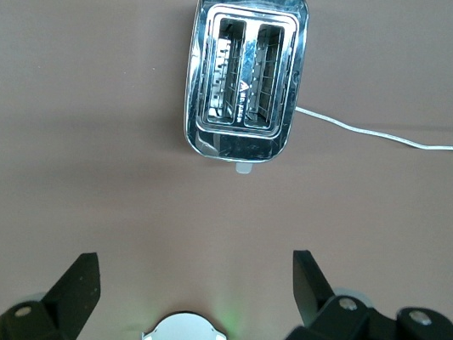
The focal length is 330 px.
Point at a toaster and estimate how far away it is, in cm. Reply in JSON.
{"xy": [246, 68], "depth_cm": 45.6}
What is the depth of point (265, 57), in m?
0.524
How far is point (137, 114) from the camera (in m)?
0.633
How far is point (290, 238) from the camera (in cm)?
70.4
